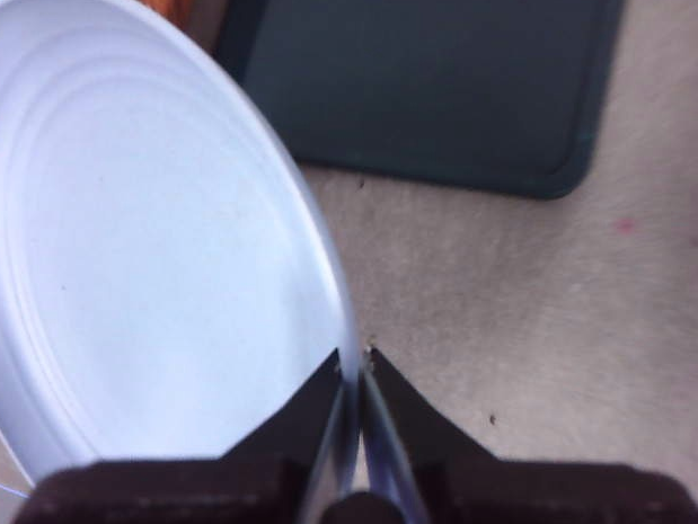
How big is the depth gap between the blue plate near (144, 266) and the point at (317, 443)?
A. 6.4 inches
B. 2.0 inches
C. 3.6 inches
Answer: C
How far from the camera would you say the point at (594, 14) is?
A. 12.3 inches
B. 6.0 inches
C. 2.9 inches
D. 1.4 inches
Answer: A
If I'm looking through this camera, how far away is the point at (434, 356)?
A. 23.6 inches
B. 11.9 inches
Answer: B
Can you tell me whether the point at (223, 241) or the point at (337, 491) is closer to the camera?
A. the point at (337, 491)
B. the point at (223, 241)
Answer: A
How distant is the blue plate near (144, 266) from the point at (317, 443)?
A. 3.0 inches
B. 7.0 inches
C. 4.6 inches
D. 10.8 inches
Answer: C
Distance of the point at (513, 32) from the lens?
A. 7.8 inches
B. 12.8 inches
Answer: B
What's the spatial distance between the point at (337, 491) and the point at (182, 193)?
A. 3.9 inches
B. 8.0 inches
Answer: A
